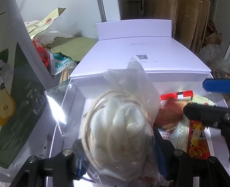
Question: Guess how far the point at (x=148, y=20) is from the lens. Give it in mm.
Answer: 294 millimetres.

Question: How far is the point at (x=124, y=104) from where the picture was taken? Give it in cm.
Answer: 9.7 centimetres.

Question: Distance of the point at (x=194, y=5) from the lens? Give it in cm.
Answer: 24.6 centimetres.

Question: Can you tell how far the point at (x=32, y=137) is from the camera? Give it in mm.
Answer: 130 millimetres.

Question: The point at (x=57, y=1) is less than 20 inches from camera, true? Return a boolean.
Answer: True

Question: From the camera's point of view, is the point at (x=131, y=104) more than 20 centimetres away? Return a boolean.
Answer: False

